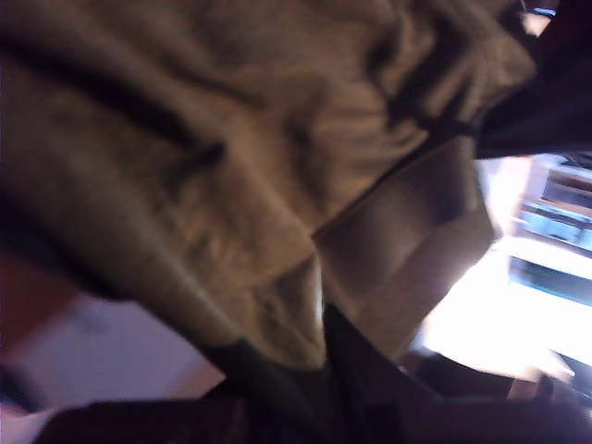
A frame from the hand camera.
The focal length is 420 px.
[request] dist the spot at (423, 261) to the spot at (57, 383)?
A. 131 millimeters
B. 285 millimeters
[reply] A
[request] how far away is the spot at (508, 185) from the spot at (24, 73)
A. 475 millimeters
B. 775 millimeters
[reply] A
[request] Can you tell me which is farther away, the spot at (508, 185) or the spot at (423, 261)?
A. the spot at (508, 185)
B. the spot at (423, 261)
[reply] A
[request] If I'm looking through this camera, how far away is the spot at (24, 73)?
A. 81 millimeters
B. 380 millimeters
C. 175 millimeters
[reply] A
